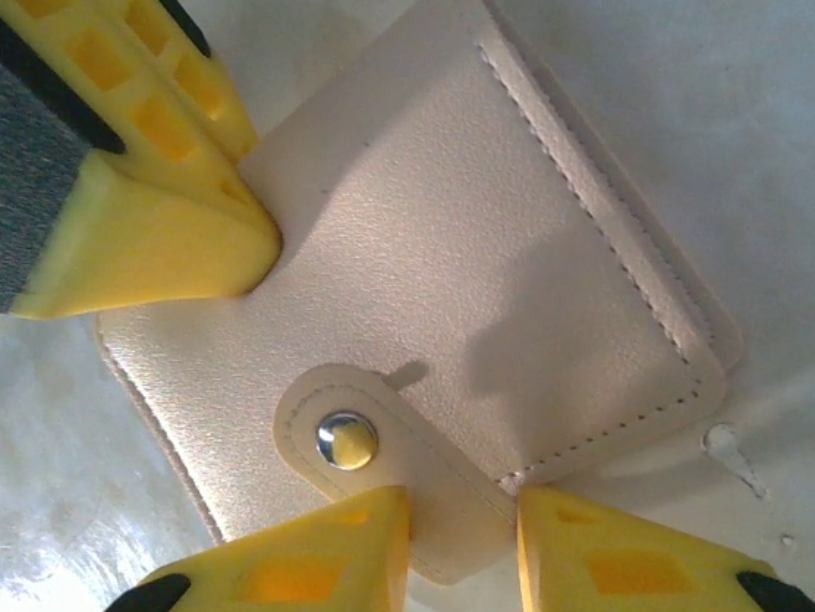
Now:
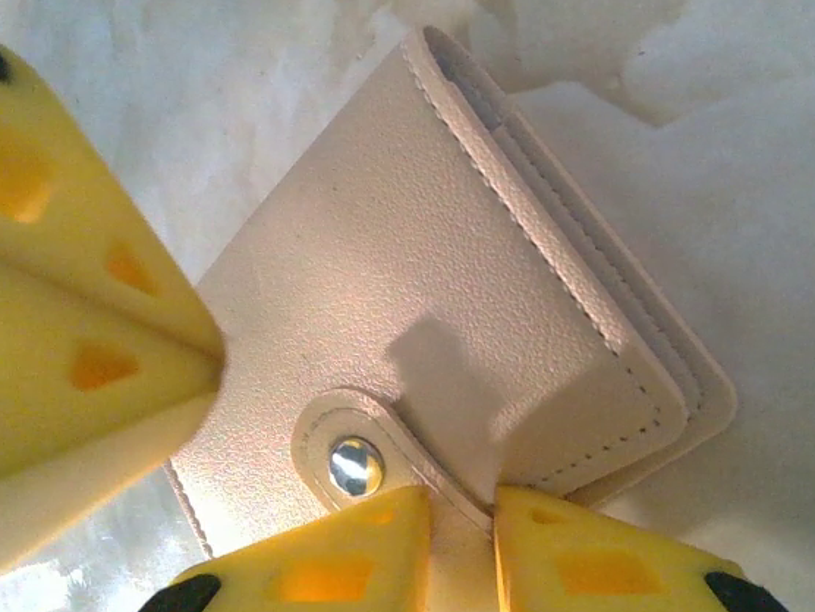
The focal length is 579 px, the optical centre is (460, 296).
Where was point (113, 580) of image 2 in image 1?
[17, 383]
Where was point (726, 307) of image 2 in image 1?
[557, 29]
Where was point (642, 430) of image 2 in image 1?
moved
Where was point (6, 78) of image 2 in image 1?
moved
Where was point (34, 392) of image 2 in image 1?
out of view
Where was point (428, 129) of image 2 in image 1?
moved
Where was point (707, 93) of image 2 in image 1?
out of view
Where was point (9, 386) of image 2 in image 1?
out of view
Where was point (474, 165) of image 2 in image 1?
moved
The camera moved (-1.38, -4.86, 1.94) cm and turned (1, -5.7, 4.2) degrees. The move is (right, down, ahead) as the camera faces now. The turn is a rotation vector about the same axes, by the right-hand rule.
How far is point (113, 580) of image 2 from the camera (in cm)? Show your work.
Same point in image 1: (17, 383)
Lens distortion: small
Without the rotation = (17, 383) rotated by (-1, 5.7, -4.2) degrees = (108, 415)
Disparity in y = 415 - 580 = -165 px
Pixels from centre = 415 - 296 = 119 px
Depth = (focal length · move down - pixels from centre · move ahead) / disparity = (579 · (-4.86) - 119 · 1.94) / (-165) = (-2813.94 - 230.86) / (-165) = -3044.8 / (-165) = 18.5 cm
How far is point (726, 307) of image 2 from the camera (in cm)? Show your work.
Same point in image 1: (557, 29)
Lens distortion: small
Without the rotation = (557, 29) rotated by (-1, 5.7, -4.2) degrees = (596, 27)
Disparity in y = 27 - 307 = -280 px
Pixels from centre = 27 - 296 = -269 px
Depth = (focal length · move down - pixels from centre · move ahead) / disparity = (579 · (-4.86) - (-269) · 1.94) / (-280) = (-2813.94 - (-521.86)) / (-280) = -2292.08 / (-280) = 8.2 cm
